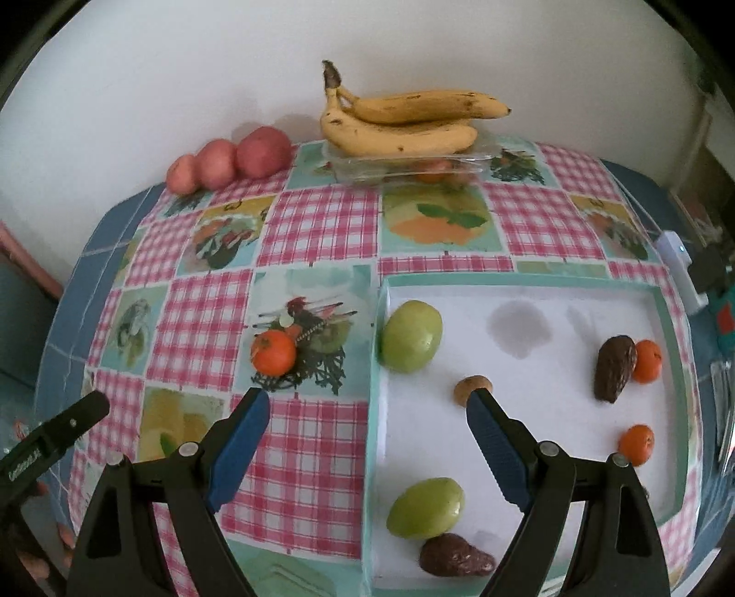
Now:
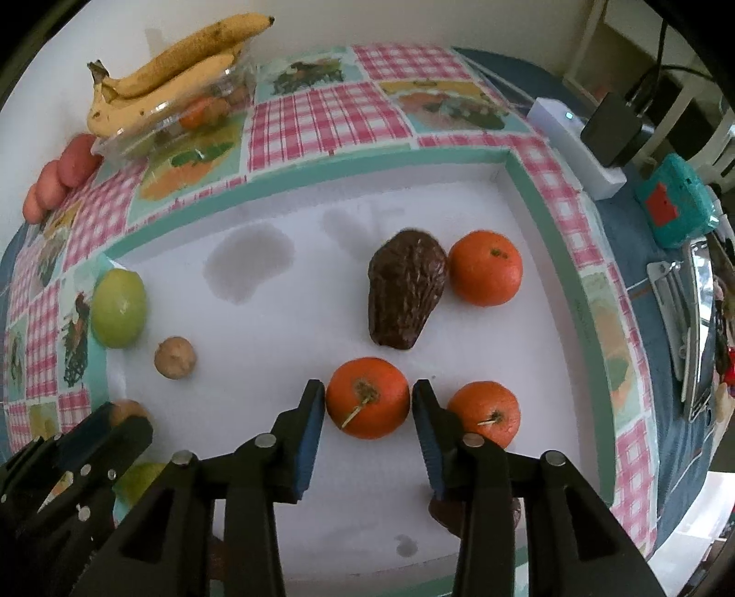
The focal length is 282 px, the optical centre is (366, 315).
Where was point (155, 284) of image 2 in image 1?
hidden
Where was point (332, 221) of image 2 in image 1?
[570, 314]
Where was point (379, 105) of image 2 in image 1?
[580, 222]
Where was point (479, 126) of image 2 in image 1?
[635, 255]
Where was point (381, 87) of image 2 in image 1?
[573, 201]
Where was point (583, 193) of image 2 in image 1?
[684, 312]
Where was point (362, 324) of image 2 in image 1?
[591, 387]
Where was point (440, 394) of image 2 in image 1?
[621, 428]
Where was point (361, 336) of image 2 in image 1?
[591, 394]
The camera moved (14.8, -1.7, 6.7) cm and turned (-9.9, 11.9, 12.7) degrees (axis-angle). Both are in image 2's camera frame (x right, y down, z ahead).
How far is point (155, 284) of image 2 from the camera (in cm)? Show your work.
In image 1: hidden, so can't triangulate
Depth by eye ≈ 15.3 cm
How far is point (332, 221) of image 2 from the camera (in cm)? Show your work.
In image 1: (570, 314)
Lens distortion: too large to triangulate
Depth by eye ≈ 16.0 cm
